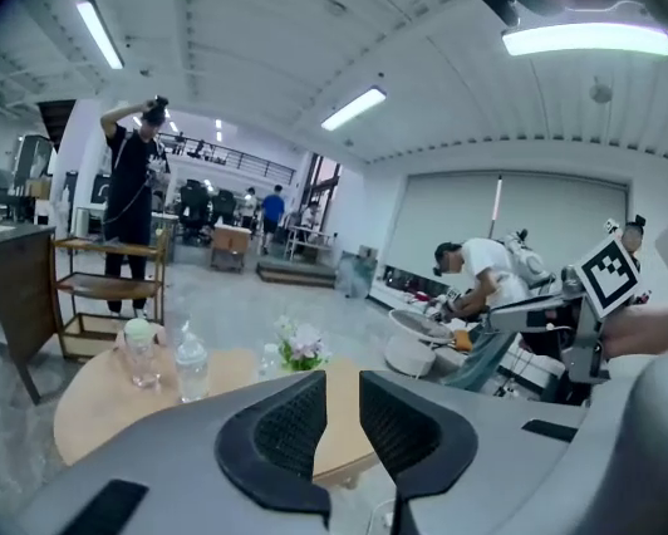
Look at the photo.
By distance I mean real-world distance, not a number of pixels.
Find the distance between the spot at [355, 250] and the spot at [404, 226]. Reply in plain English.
Roughly 120 centimeters.
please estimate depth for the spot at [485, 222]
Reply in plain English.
Roughly 225 centimeters from the viewpoint.
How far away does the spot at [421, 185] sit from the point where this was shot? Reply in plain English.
That's 317 centimeters.
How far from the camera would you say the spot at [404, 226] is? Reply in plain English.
About 338 centimeters.
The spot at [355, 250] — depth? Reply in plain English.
It's about 416 centimeters away.
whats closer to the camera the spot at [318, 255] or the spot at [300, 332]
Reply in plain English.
Going with the spot at [300, 332].
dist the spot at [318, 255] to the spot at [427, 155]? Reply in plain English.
Estimated: 349 centimeters.
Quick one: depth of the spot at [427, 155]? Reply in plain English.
I'd say 283 centimeters.
